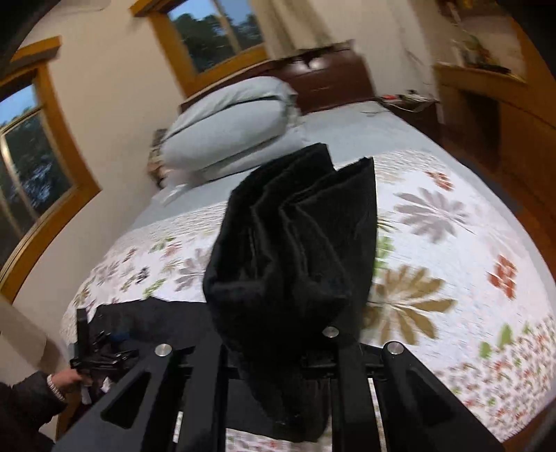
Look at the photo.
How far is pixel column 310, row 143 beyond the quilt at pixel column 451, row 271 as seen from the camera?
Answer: Around 740mm.
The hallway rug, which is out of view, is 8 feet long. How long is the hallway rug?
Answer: The hallway rug is 8 feet long.
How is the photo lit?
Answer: Soft, natural daylight
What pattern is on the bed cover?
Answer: Colorful flowers and leaves on white
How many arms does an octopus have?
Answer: Eight arms
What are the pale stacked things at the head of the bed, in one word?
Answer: Pillows
